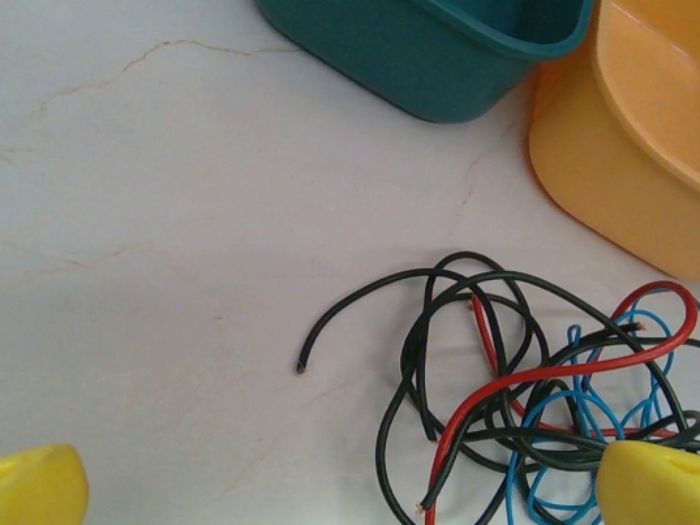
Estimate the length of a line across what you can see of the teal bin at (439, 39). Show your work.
Physical size ≈ 12.4 cm
Opposite edges: (300, 44), (578, 44)
Apparent size = 578 - 300 = 278 px
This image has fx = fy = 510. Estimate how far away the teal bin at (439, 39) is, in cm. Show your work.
Depth = focal length · physical size / apparent size = 510 · 12.4 / 278 = 22.7 cm
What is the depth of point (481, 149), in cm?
27.0
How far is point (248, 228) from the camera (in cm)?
20.3
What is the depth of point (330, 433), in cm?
18.2
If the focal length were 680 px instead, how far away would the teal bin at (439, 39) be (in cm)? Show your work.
Depth = focal length · physical size / apparent size = 680 · 12.4 / 278 = 30.3 cm
